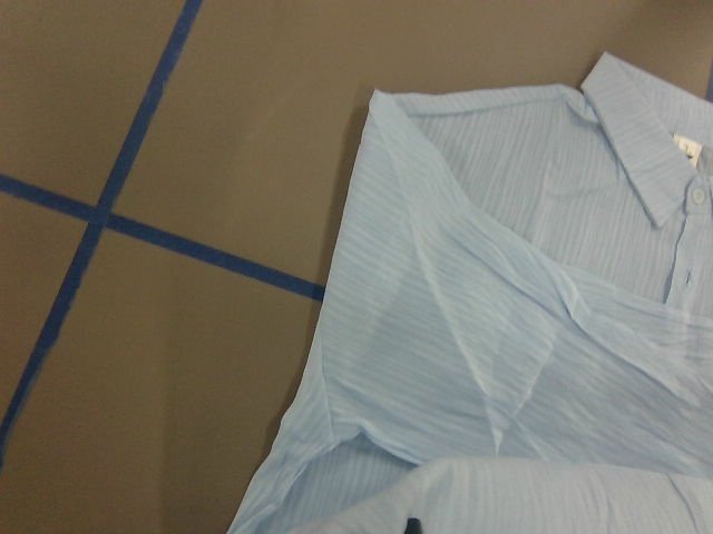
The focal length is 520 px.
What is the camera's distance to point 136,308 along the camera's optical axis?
12.05 inches

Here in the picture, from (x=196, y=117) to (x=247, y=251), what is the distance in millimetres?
94

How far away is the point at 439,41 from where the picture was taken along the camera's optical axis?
1.241 ft

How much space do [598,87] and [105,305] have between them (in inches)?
14.89

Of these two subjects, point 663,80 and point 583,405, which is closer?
point 583,405

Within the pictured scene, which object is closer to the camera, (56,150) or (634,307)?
(56,150)

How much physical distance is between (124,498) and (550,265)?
306 mm

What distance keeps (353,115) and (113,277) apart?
187 millimetres

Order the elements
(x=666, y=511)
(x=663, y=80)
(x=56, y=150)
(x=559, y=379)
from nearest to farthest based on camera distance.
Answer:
(x=666, y=511) < (x=56, y=150) < (x=559, y=379) < (x=663, y=80)

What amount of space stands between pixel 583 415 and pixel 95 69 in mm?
388

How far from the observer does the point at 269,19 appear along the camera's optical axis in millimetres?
353

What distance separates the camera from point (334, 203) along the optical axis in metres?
0.342

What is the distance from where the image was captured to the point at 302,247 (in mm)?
332

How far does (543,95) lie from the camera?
38.8 centimetres

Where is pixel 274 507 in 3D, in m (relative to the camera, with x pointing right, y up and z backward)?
(-0.048, -0.139, -0.302)

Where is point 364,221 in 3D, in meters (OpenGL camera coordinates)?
(0.005, 0.032, -0.342)

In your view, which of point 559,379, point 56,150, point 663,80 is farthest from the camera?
point 663,80

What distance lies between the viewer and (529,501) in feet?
0.718

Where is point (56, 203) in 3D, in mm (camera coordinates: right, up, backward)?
(-178, 40, -306)

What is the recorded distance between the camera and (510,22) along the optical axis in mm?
393

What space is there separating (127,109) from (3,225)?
0.326ft

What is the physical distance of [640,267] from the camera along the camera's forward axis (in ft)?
1.255

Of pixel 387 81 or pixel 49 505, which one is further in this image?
pixel 387 81
